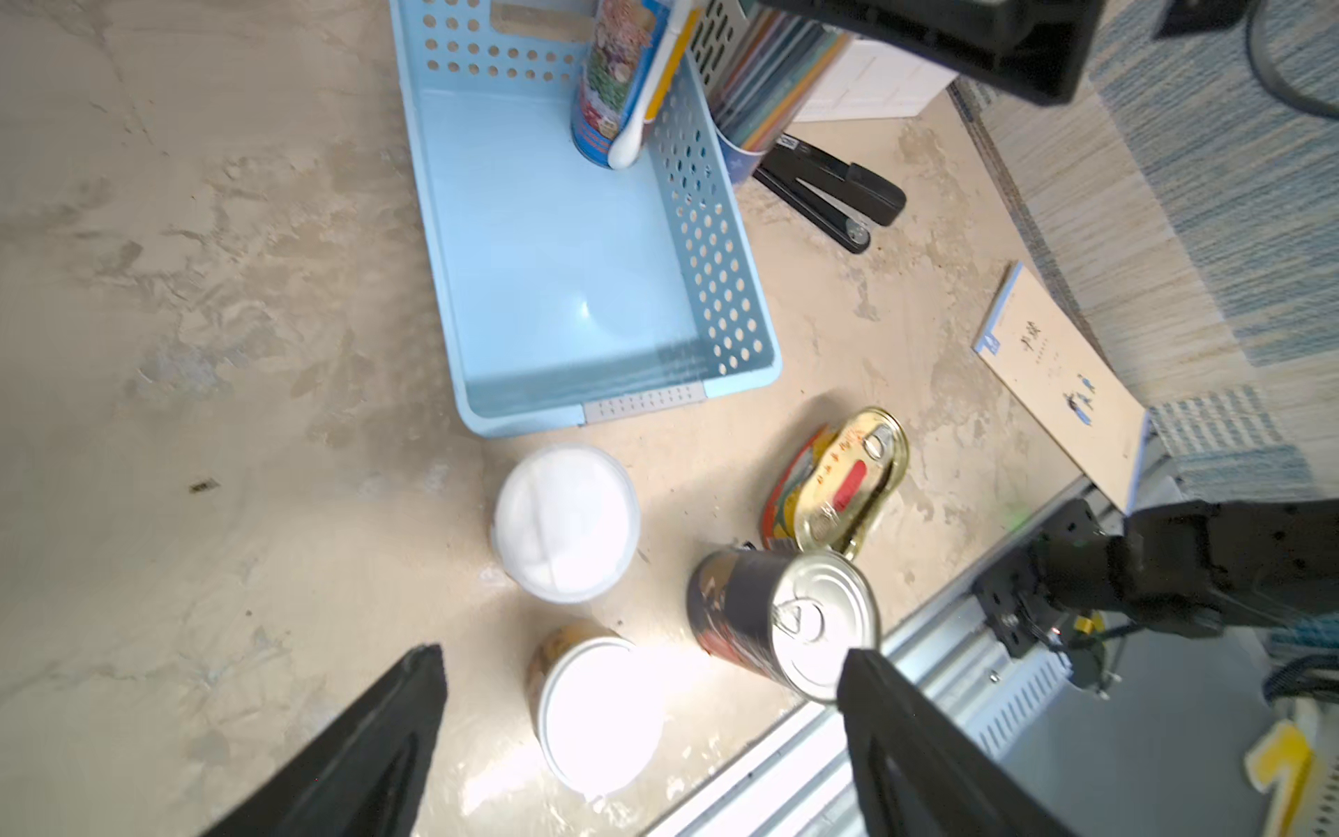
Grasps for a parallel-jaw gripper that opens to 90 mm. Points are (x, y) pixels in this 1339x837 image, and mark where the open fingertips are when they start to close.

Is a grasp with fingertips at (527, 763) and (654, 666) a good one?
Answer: Yes

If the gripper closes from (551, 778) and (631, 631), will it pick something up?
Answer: Yes

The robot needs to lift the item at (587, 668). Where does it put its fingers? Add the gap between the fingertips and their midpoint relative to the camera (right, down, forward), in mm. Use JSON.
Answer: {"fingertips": [[527, 769], [642, 635]], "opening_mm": 84, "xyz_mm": [-36, 150, 260]}

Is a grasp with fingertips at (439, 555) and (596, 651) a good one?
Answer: No

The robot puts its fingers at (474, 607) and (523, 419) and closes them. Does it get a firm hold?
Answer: No

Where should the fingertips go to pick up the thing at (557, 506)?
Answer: [[540, 432], [582, 617]]

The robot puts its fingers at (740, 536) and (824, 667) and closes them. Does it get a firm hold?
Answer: Yes

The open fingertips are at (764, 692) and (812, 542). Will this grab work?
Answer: Yes

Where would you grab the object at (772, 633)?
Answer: [[782, 704], [794, 534]]

